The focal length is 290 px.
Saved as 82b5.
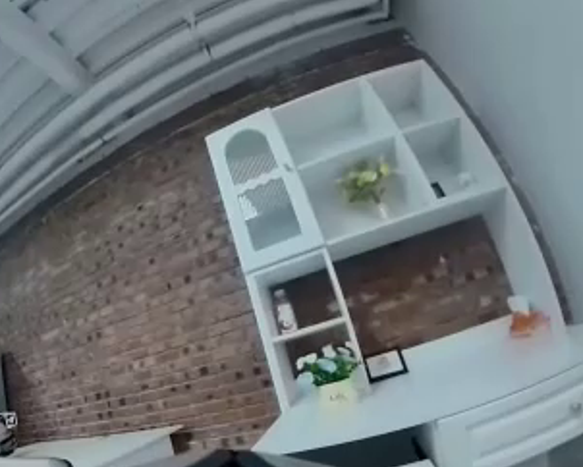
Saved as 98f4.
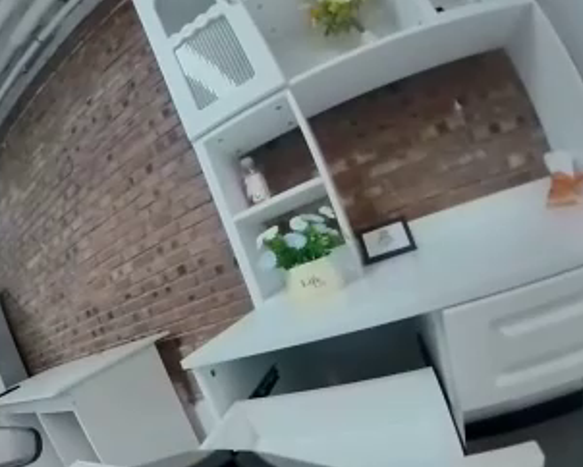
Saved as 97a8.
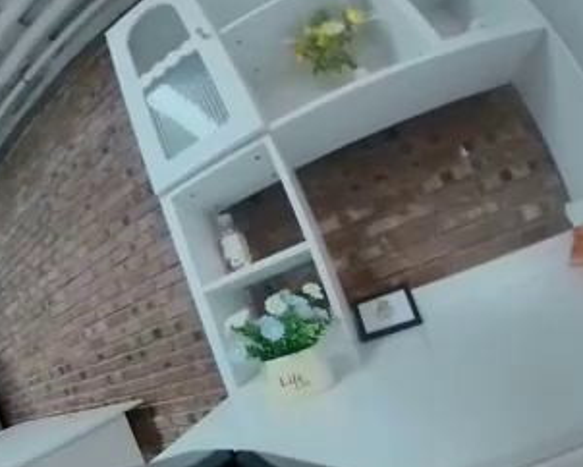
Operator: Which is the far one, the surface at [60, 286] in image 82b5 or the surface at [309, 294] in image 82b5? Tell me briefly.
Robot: Looks like the surface at [60, 286] in image 82b5.
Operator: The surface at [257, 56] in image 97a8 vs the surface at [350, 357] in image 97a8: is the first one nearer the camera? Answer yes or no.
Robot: no
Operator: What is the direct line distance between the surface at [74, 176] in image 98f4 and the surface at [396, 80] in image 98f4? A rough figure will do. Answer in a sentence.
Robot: The distance is about 1.5 meters.
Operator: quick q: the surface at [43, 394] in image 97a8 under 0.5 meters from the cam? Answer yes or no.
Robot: no
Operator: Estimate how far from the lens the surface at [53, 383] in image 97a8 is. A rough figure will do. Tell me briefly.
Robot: 1.1 meters from the camera.
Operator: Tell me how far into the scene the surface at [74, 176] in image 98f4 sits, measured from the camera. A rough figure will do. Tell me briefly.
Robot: Somewhere near 1.3 meters.
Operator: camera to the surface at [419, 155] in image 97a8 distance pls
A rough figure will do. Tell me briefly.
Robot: Close to 0.9 meters.
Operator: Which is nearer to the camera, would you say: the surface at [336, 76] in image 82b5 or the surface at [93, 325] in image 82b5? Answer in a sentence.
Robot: The surface at [93, 325] in image 82b5 is closest.
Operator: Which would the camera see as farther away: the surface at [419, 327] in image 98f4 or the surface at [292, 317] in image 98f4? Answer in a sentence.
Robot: The surface at [419, 327] in image 98f4 is further away.
